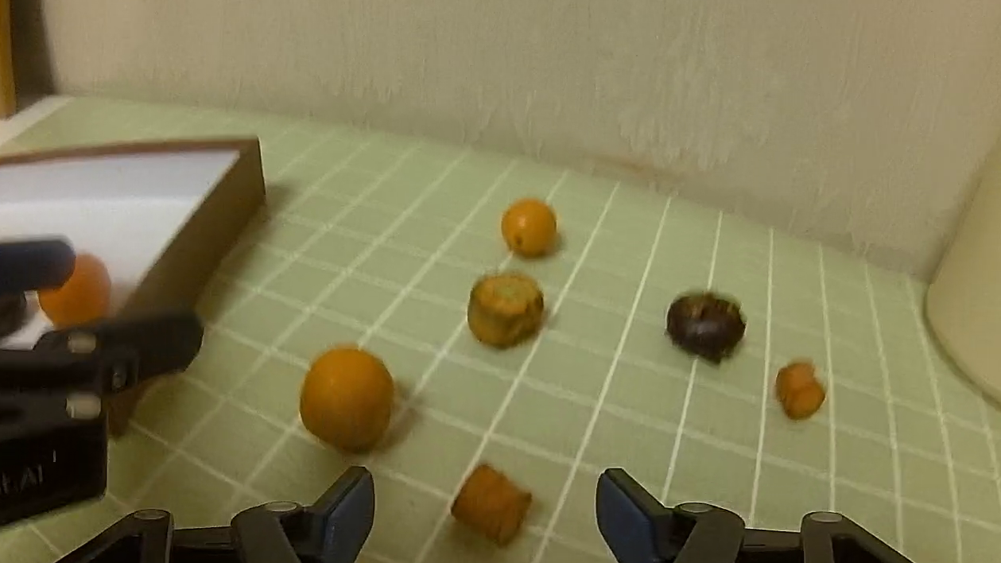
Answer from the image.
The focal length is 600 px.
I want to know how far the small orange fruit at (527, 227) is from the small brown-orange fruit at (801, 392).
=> ~16.8 cm
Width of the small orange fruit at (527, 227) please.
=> ~3.1 cm
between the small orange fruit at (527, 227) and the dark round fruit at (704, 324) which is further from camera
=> the small orange fruit
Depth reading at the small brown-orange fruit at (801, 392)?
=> ~24.6 cm
